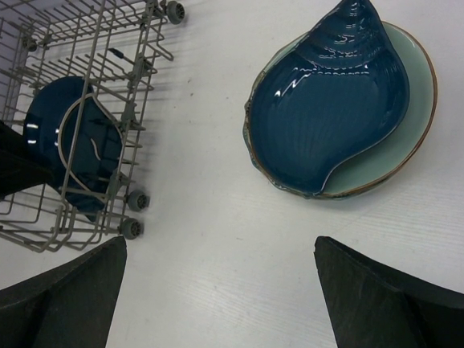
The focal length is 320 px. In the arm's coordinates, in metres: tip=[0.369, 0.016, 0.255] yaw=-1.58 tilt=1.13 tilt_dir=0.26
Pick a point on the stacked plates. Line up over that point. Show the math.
Stacked plates: pixel (415, 104)
Spot straight below the gripper: (329, 255)
Error right in the picture: about 0.104 m
Error up in the picture: about 0.136 m
Picture right, in the arm's axes = (cos(yaw), sin(yaw)) = (cos(-1.58), sin(-1.58)) = (-0.009, -1.000)
Picture up, in the arm's axes = (-sin(yaw), cos(yaw)) = (1.000, -0.009)
Move = error right * picture right + error up * picture up = 0.104 * (-0.009, -1.000) + 0.136 * (1.000, -0.009) = (0.135, -0.105) m
New position = tip + move = (0.369, 0.016) + (0.135, -0.105) = (0.504, -0.089) m
Distance to move = sqrt(0.135^2 + (-0.105)^2) = 0.171 m
Lined up before moving (within 0.02 m)? 0.171 >= 0.02, so no
